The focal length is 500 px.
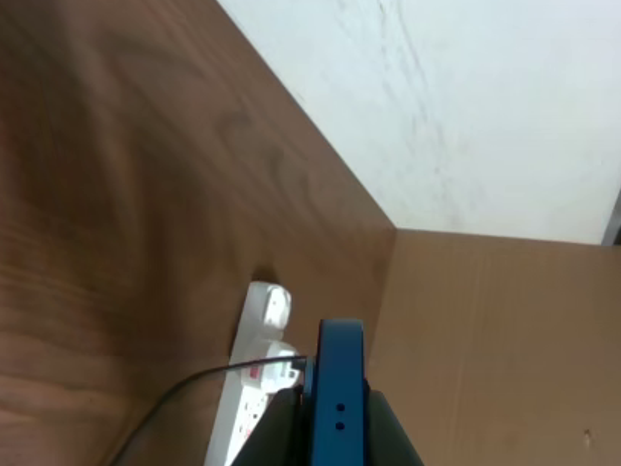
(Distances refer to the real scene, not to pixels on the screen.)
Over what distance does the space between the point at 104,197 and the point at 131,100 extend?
0.074 metres

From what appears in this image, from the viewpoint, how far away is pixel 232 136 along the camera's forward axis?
479mm

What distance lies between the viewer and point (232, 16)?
1.496 ft

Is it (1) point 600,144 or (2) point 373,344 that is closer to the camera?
(1) point 600,144

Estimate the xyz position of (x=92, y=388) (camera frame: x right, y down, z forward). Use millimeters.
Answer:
(-157, 112, 362)

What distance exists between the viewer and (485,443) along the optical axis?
74.9cm

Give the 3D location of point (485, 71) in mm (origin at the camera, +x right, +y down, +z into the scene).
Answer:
(160, -147, 444)

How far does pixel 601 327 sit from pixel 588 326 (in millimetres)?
19

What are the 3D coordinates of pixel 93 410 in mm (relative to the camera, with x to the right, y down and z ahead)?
(-157, 128, 364)

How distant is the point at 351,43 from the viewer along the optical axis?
17.85 inches

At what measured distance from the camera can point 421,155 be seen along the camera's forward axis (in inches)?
24.99

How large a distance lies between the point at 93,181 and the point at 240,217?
17.7cm

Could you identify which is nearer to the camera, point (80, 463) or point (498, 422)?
point (80, 463)

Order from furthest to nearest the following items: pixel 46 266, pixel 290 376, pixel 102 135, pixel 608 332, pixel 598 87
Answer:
pixel 608 332 → pixel 290 376 → pixel 598 87 → pixel 102 135 → pixel 46 266

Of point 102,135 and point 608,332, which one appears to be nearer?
point 102,135

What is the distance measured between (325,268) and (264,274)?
6.25 inches

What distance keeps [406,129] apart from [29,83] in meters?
0.399

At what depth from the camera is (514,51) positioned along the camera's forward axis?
0.408m

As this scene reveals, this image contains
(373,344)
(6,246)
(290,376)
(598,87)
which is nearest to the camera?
(6,246)

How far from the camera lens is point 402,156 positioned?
655 mm

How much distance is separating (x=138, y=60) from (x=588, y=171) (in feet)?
1.648

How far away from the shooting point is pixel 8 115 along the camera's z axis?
290 millimetres

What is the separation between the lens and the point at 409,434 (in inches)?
31.72
